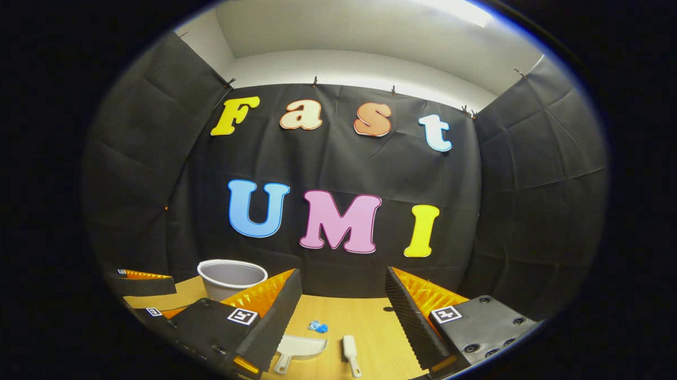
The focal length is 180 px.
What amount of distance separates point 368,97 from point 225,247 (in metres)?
1.229

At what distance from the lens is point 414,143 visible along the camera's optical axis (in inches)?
33.76

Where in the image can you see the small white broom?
(350, 354)

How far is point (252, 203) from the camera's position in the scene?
78.7cm

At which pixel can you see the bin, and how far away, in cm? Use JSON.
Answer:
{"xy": [232, 277], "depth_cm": 47.0}

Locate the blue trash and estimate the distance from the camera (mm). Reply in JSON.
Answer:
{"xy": [316, 325], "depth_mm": 473}

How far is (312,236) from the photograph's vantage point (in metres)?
0.781

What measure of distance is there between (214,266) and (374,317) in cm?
67.3

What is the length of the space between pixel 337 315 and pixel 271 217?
59.2cm

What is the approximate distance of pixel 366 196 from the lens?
2.655 feet

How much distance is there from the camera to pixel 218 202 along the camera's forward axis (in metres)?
0.775

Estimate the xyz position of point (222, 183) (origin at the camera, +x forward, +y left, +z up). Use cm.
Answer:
(78.7, 60.3, 4.0)

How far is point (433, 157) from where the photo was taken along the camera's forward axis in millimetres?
852

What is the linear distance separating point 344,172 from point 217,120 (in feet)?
2.764

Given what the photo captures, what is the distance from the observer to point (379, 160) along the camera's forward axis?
0.834 metres

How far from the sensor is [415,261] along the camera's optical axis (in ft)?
2.557

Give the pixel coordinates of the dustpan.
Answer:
[298,348]

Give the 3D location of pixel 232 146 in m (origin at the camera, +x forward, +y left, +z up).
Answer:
(0.812, 0.569, 0.271)
